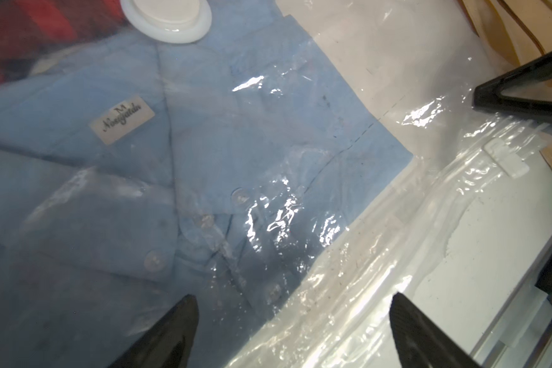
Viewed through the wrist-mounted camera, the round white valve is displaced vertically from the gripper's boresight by 4in up.
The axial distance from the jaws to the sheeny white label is 3in.
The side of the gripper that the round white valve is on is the left.
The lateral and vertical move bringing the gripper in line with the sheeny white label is 4in to the left and 3in up.
